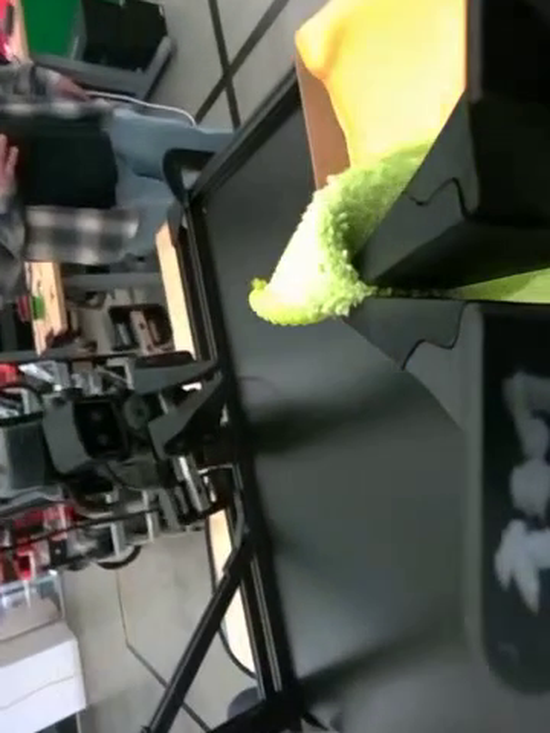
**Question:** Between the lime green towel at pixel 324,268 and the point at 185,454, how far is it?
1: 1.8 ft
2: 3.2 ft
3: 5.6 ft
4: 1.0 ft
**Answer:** 4: 1.0 ft

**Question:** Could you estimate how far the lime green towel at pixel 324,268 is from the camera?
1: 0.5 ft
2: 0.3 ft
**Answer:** 2: 0.3 ft

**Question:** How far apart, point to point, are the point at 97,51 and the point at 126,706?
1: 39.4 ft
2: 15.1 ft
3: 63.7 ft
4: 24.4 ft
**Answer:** 2: 15.1 ft

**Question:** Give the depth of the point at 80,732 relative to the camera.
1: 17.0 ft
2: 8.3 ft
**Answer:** 1: 17.0 ft

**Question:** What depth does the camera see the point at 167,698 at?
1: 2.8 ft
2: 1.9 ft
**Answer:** 2: 1.9 ft

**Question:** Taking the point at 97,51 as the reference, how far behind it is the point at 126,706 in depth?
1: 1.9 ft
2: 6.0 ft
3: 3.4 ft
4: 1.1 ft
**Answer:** 2: 6.0 ft

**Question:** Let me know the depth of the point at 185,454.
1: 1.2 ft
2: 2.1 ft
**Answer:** 1: 1.2 ft

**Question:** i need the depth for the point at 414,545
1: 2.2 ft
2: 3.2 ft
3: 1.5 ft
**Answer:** 3: 1.5 ft

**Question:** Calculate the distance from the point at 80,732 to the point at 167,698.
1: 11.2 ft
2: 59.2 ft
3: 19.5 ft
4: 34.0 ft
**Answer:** 3: 19.5 ft

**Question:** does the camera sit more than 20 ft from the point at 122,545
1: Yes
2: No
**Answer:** 2: No

